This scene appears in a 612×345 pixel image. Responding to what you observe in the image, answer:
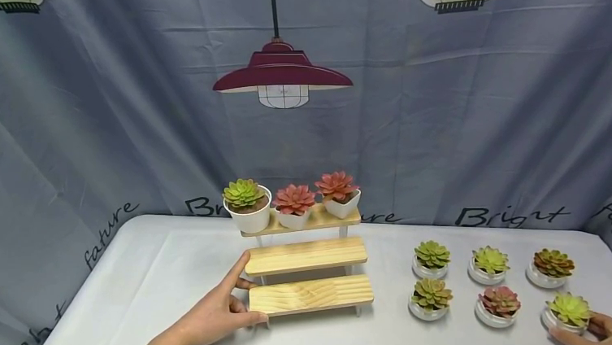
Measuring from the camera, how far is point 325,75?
56.7 centimetres

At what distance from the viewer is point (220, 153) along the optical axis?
2.230 ft

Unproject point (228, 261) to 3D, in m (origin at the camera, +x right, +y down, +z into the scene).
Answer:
(-0.150, 0.190, 0.734)

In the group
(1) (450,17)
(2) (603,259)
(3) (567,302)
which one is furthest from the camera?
(2) (603,259)

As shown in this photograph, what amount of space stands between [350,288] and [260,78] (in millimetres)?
392

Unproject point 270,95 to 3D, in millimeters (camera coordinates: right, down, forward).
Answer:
(-55, -129, 590)

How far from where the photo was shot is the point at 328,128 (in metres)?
0.641

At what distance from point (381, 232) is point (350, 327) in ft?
0.793

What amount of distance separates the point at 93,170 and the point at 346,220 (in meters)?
0.495

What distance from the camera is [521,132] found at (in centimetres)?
62.2

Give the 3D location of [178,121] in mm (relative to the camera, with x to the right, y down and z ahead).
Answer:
(-212, -93, 643)

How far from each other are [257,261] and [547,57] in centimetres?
54.2

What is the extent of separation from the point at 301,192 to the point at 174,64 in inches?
10.82

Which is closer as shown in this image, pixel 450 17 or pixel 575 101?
pixel 450 17

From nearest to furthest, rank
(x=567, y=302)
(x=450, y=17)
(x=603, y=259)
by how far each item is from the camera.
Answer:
(x=450, y=17) < (x=567, y=302) < (x=603, y=259)

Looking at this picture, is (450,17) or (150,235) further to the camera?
(150,235)

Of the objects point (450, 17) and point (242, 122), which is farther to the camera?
point (242, 122)

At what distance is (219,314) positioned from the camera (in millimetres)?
542

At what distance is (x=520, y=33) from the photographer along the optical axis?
0.521 meters

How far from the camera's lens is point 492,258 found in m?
0.651

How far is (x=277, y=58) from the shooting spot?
547 mm

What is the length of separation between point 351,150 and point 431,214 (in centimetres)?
24.5

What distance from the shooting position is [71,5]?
50.9 centimetres
